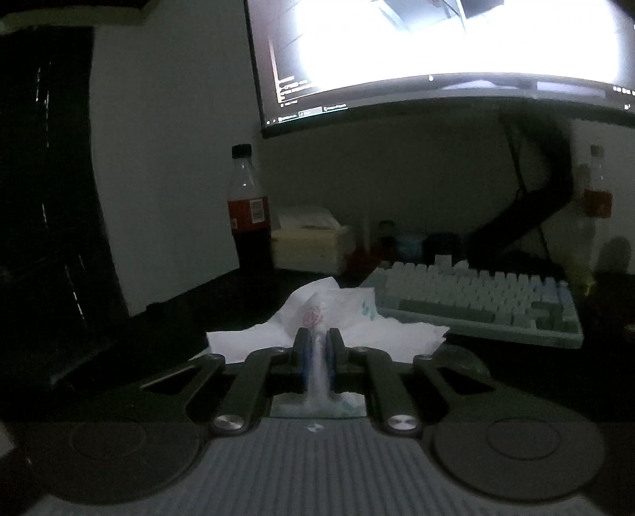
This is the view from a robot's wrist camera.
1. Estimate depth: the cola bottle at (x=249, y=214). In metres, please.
approx. 0.409 m
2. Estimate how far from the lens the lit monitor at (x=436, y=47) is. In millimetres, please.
approx. 244 mm
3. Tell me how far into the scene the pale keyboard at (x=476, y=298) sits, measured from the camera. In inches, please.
approx. 12.9 in
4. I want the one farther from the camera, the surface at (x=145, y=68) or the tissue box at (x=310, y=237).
the surface at (x=145, y=68)
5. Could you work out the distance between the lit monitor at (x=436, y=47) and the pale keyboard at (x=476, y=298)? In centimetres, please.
approx. 30.3 cm
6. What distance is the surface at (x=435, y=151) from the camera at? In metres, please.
approx. 0.510 m
